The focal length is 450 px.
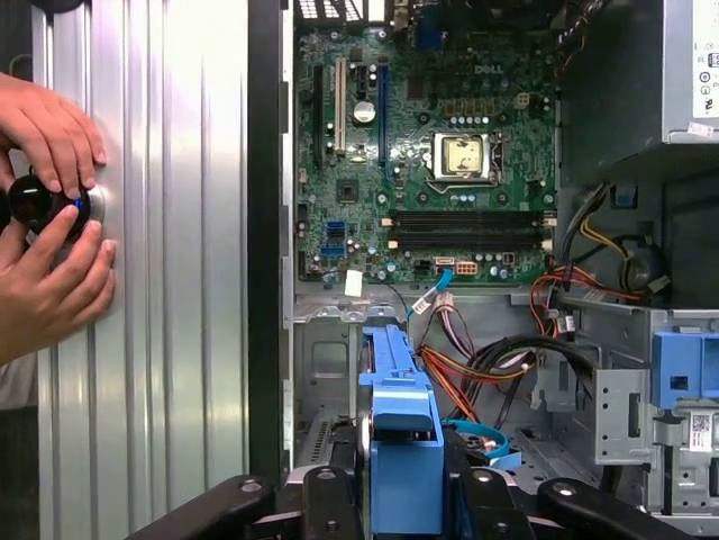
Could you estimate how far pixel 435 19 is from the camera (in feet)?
1.249

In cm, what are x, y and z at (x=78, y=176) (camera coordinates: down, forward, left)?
(-9.4, 41.6, 26.6)

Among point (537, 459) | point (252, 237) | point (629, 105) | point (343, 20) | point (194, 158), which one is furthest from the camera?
point (194, 158)

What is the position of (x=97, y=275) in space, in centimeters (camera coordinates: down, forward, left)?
(0.0, 42.0, 25.0)

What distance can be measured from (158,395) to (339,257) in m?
0.229

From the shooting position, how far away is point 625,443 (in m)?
0.276

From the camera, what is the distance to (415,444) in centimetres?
12.7

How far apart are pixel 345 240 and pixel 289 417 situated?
0.191 metres

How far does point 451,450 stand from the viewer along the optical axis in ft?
0.429

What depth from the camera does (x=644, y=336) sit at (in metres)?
0.281

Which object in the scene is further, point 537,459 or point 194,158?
point 194,158

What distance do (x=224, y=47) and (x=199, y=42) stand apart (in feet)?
0.084

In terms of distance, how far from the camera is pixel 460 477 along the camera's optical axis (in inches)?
4.37

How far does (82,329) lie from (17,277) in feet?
0.270

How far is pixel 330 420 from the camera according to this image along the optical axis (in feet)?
1.402

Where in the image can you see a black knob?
(39, 203)

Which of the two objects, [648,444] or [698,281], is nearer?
[648,444]

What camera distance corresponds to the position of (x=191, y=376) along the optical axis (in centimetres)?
44.3
